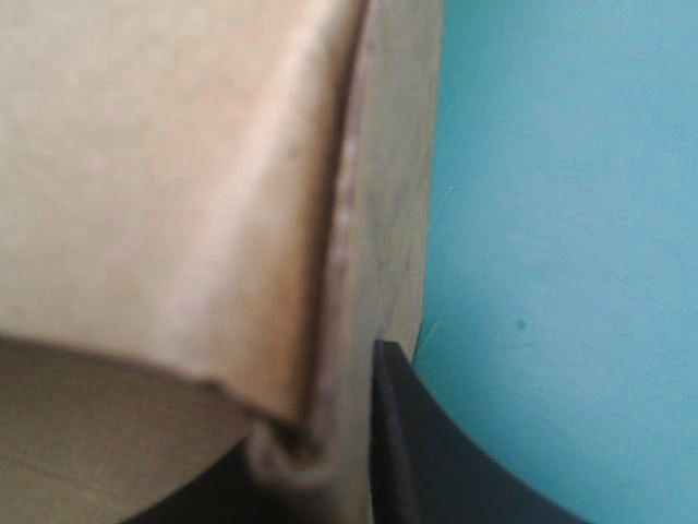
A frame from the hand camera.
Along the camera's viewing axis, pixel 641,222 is 220 millimeters out.
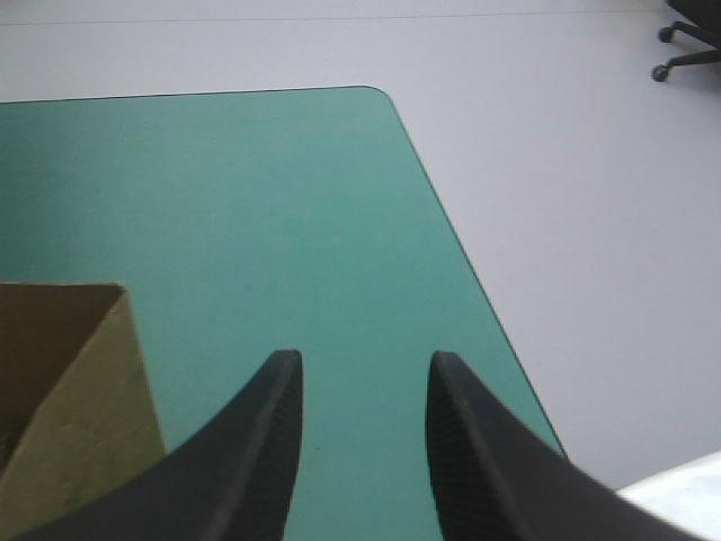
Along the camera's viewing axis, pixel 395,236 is 511 millimeters out.
